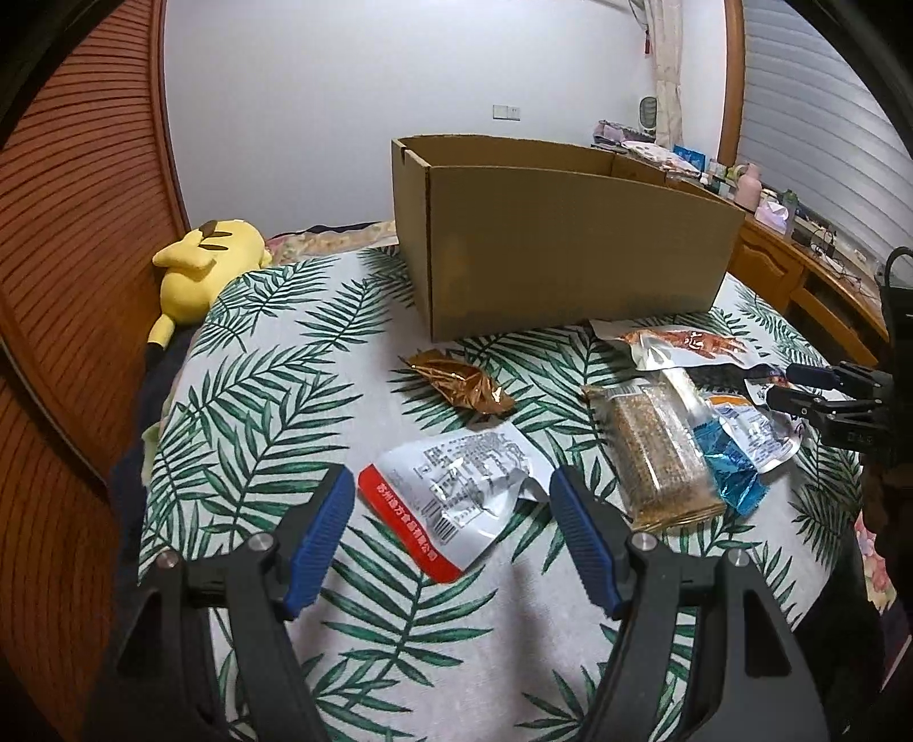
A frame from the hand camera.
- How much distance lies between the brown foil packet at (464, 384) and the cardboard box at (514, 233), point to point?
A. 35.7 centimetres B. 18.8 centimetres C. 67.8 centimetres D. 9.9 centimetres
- D
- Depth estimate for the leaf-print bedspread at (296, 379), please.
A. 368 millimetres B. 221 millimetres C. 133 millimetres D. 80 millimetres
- B
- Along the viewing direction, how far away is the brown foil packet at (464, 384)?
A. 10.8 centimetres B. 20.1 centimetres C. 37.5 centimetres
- B
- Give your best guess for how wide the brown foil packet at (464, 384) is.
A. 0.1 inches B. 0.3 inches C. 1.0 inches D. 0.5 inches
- C
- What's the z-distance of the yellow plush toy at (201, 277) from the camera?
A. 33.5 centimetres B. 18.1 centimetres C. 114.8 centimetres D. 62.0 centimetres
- D
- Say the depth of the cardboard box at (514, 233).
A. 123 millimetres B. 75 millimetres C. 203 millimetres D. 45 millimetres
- C
